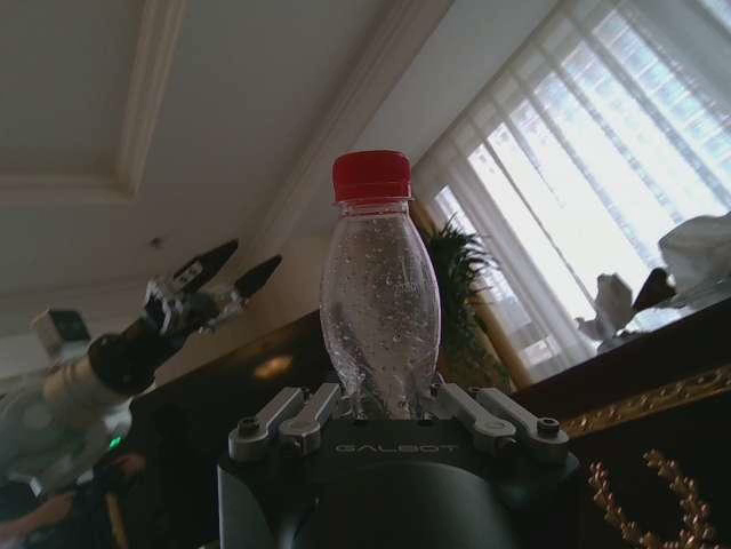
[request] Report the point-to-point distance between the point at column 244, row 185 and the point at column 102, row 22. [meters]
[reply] 1.19
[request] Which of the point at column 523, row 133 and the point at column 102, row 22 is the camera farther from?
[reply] point at column 523, row 133
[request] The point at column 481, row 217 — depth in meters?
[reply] 2.93
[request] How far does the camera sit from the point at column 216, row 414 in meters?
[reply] 2.59
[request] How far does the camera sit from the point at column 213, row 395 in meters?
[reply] 2.63
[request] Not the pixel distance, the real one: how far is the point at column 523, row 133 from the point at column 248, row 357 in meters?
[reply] 2.11
